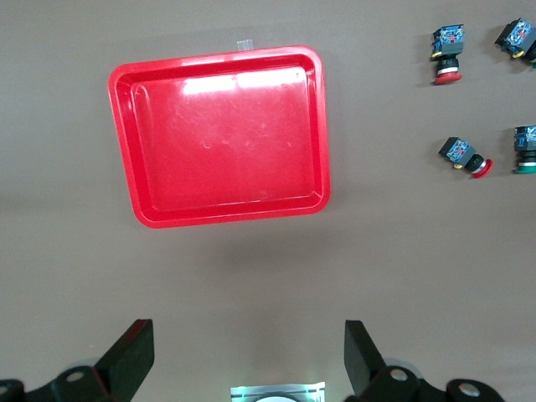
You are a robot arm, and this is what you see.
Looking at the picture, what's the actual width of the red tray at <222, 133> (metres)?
0.330
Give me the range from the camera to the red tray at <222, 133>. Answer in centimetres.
54.0
